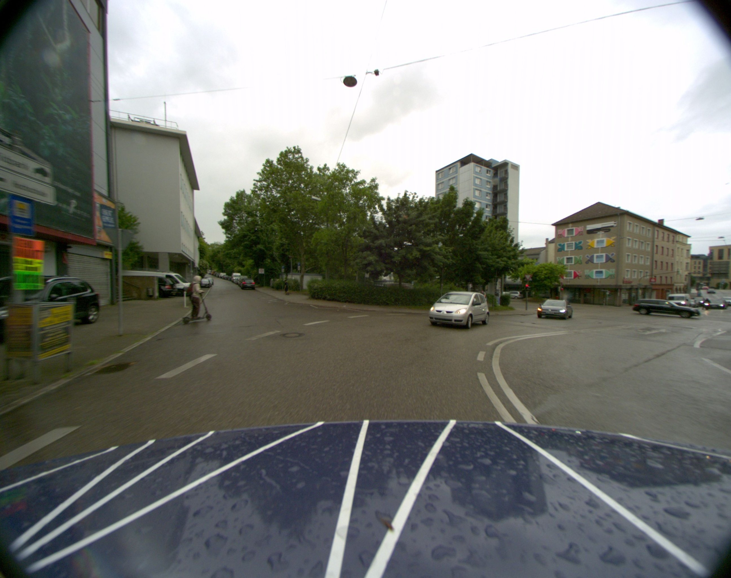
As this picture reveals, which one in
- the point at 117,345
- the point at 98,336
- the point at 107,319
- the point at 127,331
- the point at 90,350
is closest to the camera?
the point at 90,350

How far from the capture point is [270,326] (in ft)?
33.4

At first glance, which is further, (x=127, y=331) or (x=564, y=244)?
(x=564, y=244)

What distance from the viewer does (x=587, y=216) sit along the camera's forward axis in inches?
1861

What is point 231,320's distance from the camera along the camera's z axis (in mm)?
11738

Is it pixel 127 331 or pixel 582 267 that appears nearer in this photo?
pixel 127 331

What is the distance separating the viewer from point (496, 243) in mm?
23634

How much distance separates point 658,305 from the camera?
26.6 m

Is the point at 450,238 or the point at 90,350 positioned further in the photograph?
the point at 450,238

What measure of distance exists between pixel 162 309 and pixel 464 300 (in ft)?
55.2

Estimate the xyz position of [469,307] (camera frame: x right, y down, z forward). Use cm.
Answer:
(439, 68, 1095)

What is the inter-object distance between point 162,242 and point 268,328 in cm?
2217

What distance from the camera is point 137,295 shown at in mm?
19232

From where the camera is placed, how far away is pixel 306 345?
7.22 metres

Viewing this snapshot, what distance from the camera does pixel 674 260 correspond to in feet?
196

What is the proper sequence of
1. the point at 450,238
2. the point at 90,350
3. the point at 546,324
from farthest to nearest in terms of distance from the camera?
the point at 450,238 > the point at 546,324 > the point at 90,350

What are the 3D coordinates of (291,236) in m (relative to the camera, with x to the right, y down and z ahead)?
(-9.85, -7.17, 33.33)

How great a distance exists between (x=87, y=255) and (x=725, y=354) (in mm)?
27461

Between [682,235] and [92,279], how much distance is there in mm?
104941

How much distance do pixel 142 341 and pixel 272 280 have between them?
131ft

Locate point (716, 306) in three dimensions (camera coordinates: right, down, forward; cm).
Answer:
(5592, 227, 4104)

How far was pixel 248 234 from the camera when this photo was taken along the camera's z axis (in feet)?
140

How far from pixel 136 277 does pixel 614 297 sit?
69.4 metres
